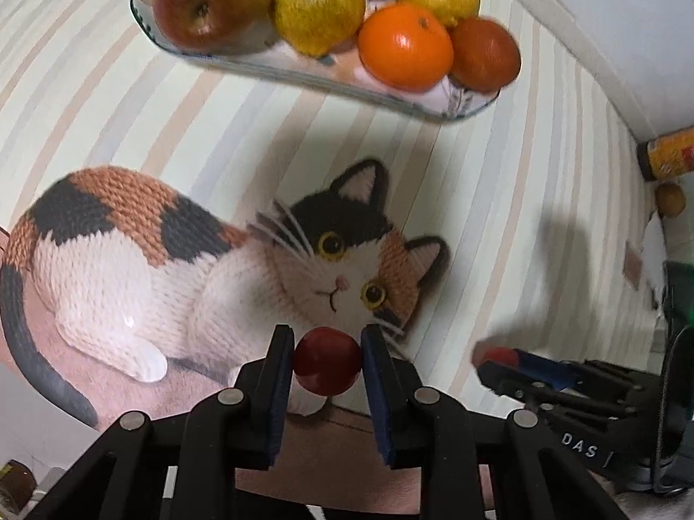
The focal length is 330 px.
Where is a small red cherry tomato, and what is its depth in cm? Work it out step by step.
Location: (326, 361)
Edges: (295, 347), (357, 376)
Apparent span = √((357 − 295)² + (376 − 347)²) = 68 px
Physical span ≈ 2.4 cm
Depth = focal length × physical span ÷ apparent span = 330 × 2.4 ÷ 68 = 11.6 cm
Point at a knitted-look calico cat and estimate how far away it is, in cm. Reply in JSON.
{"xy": [194, 281], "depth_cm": 16.8}
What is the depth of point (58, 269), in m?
0.15
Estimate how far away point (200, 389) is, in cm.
16.4
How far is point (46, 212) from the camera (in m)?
0.14
